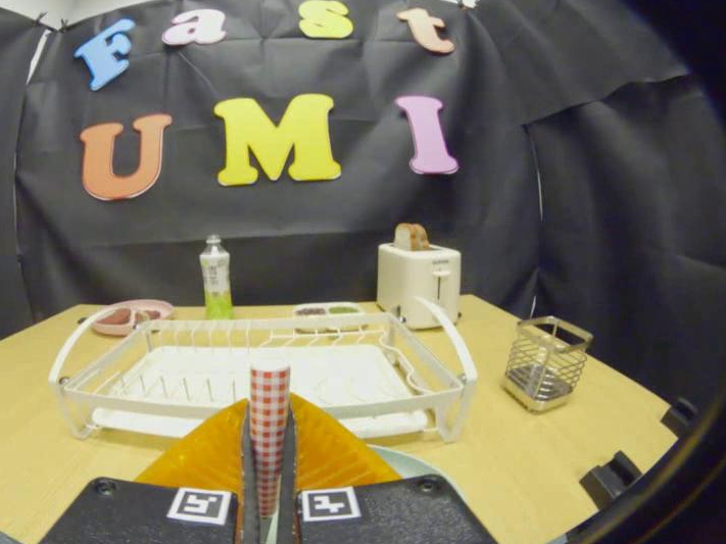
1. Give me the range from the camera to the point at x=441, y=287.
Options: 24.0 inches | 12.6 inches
24.0 inches
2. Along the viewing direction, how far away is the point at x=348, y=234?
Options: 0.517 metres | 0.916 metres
0.916 metres
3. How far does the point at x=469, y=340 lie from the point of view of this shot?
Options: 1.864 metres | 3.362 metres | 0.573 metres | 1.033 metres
0.573 metres
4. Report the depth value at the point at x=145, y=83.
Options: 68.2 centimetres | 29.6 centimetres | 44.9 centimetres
68.2 centimetres
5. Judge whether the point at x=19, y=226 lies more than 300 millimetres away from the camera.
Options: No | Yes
Yes
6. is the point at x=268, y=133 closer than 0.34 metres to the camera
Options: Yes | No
No
